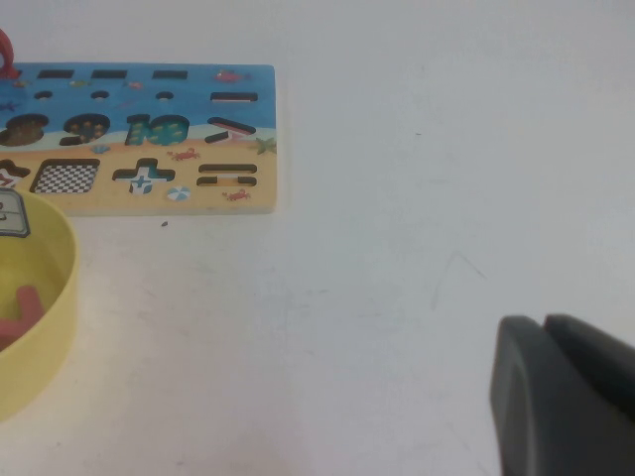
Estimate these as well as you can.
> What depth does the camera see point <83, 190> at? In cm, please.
It's about 36.8 cm away.
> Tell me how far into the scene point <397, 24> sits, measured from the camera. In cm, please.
54.8 cm from the camera.
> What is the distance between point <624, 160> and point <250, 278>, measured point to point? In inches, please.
Roughly 10.3 in in a straight line.
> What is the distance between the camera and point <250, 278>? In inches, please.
It's roughly 12.5 in from the lens.
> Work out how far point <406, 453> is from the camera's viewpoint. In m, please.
0.240 m from the camera.
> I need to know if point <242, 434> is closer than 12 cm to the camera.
No
